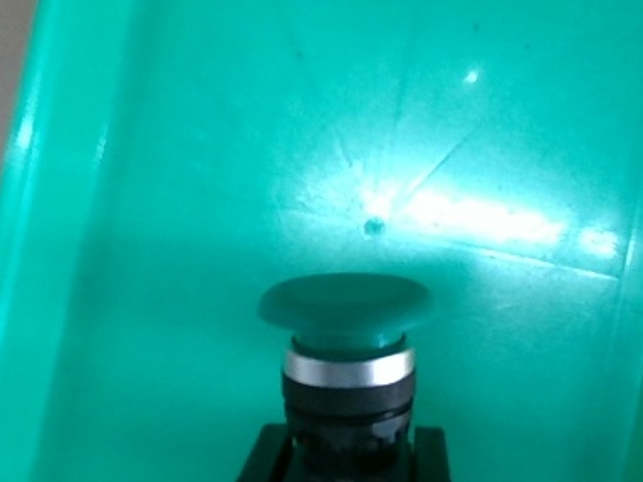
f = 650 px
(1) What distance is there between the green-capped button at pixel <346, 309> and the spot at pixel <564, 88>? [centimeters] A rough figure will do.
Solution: 14 centimeters.
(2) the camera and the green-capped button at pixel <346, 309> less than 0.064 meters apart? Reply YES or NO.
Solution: NO.
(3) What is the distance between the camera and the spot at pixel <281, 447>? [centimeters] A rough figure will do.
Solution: 15 centimeters.
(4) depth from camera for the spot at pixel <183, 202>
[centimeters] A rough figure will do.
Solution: 25 centimeters.
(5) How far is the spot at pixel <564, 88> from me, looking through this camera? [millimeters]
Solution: 226 millimeters.
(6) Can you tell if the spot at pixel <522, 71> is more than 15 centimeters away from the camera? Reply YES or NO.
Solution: YES.
